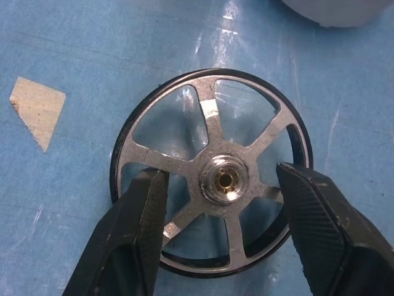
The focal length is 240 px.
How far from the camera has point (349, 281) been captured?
0.203 feet

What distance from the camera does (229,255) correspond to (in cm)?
10.1

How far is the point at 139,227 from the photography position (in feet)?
0.213

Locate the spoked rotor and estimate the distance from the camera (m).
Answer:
[212, 173], 0.097 m

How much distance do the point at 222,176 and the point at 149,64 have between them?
75mm

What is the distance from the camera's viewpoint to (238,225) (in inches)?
4.08

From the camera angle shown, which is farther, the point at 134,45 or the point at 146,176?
the point at 134,45

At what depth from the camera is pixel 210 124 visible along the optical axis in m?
0.100

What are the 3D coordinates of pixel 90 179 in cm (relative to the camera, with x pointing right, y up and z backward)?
(-5.4, -1.4, -11.9)

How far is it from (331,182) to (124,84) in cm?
10.7

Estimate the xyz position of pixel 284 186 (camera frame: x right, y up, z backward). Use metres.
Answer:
(0.035, -0.014, -0.097)

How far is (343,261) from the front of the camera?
0.201 feet

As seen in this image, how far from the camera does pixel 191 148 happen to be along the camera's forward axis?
0.123 m

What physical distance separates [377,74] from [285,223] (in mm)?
117

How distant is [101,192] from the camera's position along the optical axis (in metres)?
0.118

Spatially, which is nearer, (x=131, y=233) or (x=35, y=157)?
(x=131, y=233)

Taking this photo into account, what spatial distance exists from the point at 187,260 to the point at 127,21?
0.128 metres

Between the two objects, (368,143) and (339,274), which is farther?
(368,143)
